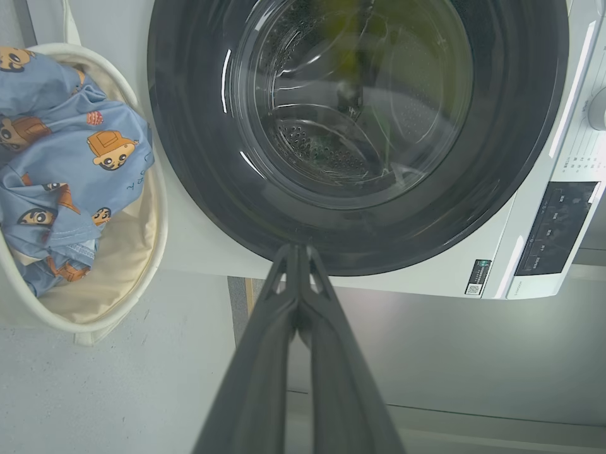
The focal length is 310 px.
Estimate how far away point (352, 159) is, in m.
0.456
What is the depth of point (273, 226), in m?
0.457
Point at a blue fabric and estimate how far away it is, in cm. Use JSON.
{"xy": [71, 156], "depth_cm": 31.7}
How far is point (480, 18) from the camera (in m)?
0.339
